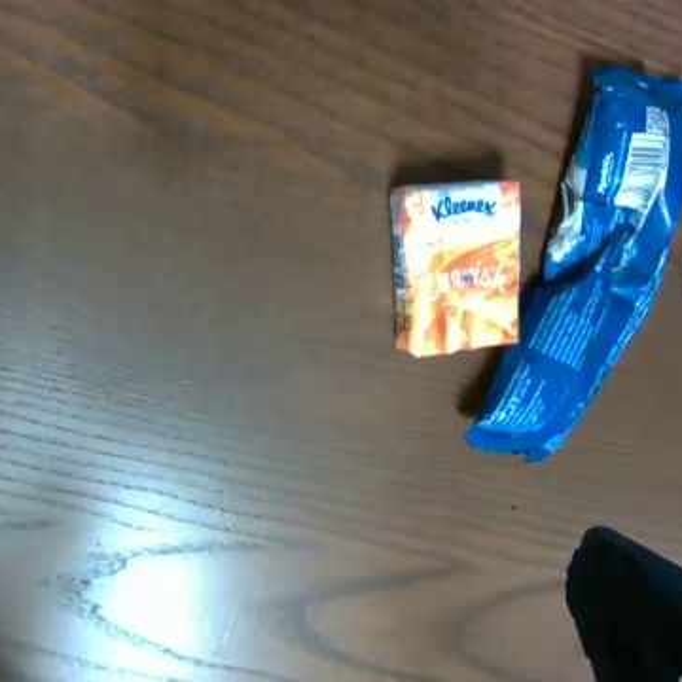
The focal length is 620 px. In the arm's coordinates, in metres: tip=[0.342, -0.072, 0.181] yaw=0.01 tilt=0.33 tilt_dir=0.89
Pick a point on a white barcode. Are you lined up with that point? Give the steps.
White barcode: at (645, 169)
Spot straight below the gripper: (179, 334)
Error right in the image ≈ 0.204 m
Error up in the image ≈ 0.075 m
Image right, in the arm's axes = (cos(yaw), sin(yaw)) = (cos(0.01), sin(0.01)) = (1.000, 0.010)
Image up, in the arm's axes = (-sin(yaw), cos(yaw)) = (-0.010, 1.000)
Move = error right × image right + error up × image up = 0.204 × (1.000, 0.010) + 0.075 × (-0.010, 1.000) = (0.203, 0.077) m
Target = tip + move = (0.342, -0.072) + (0.203, 0.077) = (0.545, 0.005) m
Length of the move = √(0.203² + 0.077²) = 0.217 m
Lined up (within 0.02 m)? 0.217 ≥ 0.02, so no
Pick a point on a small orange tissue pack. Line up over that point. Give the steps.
Small orange tissue pack: at (455, 220)
Spot straight below the gripper: (179, 334)
Error right in the image ≈ 0.115 m
Error up in the image ≈ 0.051 m
Image right, in the arm's axes = (cos(yaw), sin(yaw)) = (cos(0.01), sin(0.01)) = (1.000, 0.010)
Image up, in the arm's axes = (-sin(yaw), cos(yaw)) = (-0.010, 1.000)
Move = error right × image right + error up × image up = 0.115 × (1.000, 0.010) + 0.051 × (-0.010, 1.000) = (0.114, 0.052) m
Target = tip + move = (0.342, -0.072) + (0.114, 0.052) = (0.456, -0.020) m
Length of the move = √(0.114² + 0.052²) = 0.125 m
Already lined up (within 0.02 m)? 0.125 ≥ 0.02, so no
